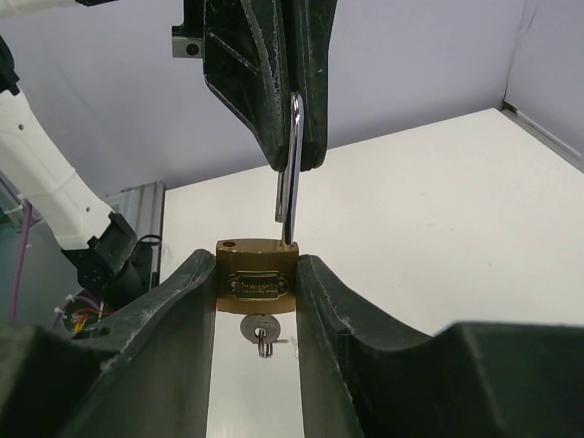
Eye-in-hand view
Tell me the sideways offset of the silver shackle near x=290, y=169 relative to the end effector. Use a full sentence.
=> Taken left-right from the claw, the silver shackle near x=290, y=169 is located 12 mm right.
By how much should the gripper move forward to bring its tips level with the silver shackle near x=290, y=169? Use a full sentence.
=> The approach-axis offset between the TCP and the silver shackle near x=290, y=169 is 20 mm.
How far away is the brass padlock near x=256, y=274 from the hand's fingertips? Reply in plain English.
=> Straight-line range from the fingertips to the brass padlock near x=256, y=274: 12 mm.
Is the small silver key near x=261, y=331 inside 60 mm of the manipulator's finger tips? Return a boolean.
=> True
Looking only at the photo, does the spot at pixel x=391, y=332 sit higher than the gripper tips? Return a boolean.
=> False.
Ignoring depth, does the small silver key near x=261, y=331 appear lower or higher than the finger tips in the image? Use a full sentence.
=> The small silver key near x=261, y=331 is lower in the image.
